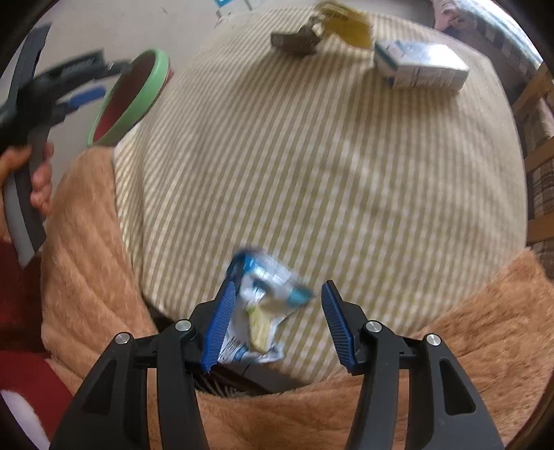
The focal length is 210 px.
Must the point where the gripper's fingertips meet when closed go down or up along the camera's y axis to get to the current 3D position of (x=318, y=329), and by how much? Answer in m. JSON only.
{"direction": "down", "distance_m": 0.040}

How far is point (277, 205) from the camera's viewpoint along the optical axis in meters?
0.179

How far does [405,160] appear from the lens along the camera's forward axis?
6.07 inches

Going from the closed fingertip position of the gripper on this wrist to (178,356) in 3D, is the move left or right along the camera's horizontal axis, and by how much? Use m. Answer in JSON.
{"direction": "left", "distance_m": 0.035}

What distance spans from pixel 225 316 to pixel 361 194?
0.442 feet

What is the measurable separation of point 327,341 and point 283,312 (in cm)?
4.5

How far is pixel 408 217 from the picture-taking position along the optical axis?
0.149 metres

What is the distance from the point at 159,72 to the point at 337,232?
373 mm

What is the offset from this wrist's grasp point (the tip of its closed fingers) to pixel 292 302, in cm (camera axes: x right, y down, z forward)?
(1.0, 1.4, 2.1)

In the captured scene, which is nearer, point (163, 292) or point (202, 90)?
point (163, 292)

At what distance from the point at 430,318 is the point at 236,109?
28.3 centimetres

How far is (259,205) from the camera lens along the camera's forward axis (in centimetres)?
18.3

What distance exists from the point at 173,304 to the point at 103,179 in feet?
0.625

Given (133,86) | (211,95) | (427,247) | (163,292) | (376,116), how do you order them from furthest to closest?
(133,86) > (211,95) > (163,292) > (376,116) > (427,247)

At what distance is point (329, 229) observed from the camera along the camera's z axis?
0.164 metres

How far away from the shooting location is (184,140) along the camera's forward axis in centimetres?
21.9

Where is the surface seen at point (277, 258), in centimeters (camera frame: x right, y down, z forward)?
(0.0, 2.0, 17.2)

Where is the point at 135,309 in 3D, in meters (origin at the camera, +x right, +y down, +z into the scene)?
(-0.142, 0.076, 0.170)

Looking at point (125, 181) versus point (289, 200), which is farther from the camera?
point (125, 181)

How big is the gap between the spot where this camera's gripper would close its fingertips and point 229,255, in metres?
0.071

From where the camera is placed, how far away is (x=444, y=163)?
14.3cm

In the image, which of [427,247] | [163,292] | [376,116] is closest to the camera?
[427,247]

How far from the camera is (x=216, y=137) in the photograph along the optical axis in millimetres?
207

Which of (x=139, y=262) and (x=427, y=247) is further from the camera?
(x=139, y=262)

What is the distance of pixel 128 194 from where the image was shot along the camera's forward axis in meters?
0.236

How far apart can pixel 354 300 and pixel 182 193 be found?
0.194 metres

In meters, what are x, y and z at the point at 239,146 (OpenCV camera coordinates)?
(-0.038, -0.087, 0.198)
